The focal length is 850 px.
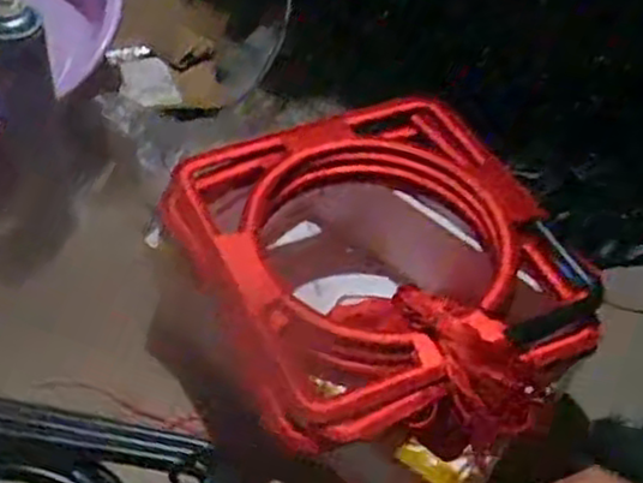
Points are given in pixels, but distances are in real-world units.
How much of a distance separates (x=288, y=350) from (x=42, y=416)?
0.230m

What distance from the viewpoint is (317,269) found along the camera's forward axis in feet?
3.319

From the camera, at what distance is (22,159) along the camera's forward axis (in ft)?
3.274

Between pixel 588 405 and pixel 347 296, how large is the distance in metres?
0.346

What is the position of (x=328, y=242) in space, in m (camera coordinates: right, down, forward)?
(0.008, 0.001, 0.994)

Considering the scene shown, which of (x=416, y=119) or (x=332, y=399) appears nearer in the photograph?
(x=332, y=399)

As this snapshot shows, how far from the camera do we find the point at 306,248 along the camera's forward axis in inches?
39.34

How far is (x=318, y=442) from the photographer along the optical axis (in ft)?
2.357

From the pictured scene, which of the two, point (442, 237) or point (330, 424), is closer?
point (330, 424)

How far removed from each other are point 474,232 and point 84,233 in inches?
19.14

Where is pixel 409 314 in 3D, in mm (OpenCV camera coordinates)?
(80, 66, 777)

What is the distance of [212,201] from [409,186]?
0.220 m

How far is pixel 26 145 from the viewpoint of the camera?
3.269 ft

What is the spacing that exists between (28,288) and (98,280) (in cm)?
8.8

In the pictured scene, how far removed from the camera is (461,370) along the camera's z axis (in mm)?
761

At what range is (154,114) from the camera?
1.089 metres

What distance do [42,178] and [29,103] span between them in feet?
0.313

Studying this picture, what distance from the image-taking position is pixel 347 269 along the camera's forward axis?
1011mm

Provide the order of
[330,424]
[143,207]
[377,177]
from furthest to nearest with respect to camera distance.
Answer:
[143,207] > [377,177] > [330,424]

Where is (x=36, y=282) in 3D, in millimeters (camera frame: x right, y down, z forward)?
(-359, 52, 1052)

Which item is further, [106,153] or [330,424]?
[106,153]

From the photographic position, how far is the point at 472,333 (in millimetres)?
774

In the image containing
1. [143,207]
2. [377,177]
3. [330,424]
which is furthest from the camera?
[143,207]
